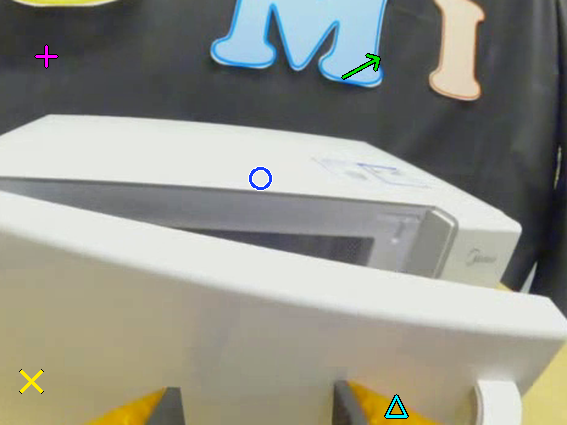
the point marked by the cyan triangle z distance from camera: 118 mm
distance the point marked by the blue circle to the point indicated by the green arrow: 633 mm
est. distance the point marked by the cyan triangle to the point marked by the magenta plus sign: 655 mm
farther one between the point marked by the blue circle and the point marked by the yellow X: the point marked by the blue circle
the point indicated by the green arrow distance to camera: 743 mm
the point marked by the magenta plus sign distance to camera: 483 mm
